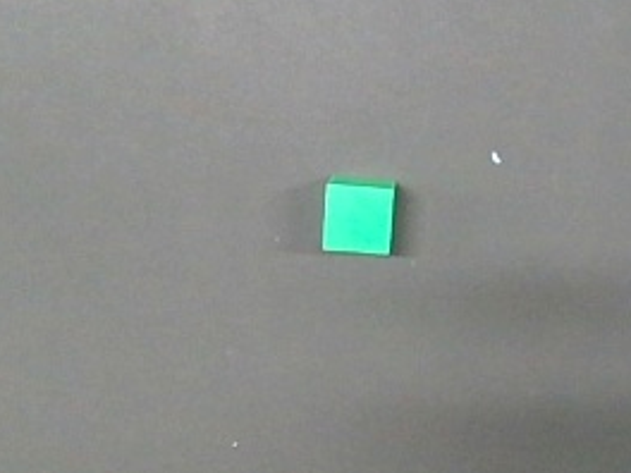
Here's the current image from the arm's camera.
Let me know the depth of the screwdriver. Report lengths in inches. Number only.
not in frame
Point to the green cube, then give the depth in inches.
359,218, 19.3 inches
